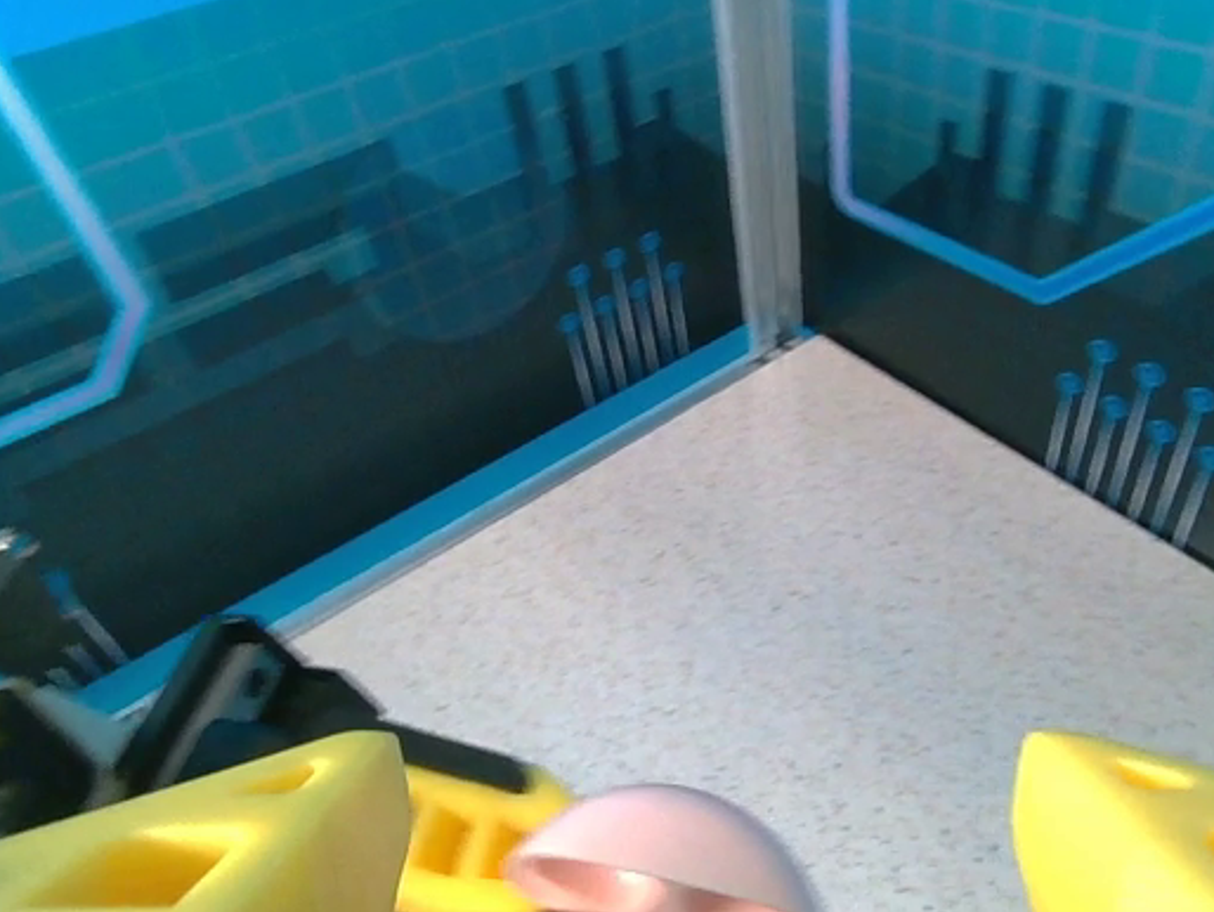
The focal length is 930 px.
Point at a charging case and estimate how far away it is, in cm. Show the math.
Position in the image: (669, 891)
Opposite edges: (520, 888), (811, 888)
Size in the image = 811 − 520 = 291 px
Physical size ≈ 4.3 cm
Depth = focal length × physical size ÷ size in the image = 930 × 4.3 ÷ 291 = 13.7 cm
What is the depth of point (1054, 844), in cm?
8.4
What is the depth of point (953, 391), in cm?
79.0
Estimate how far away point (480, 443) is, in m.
0.81
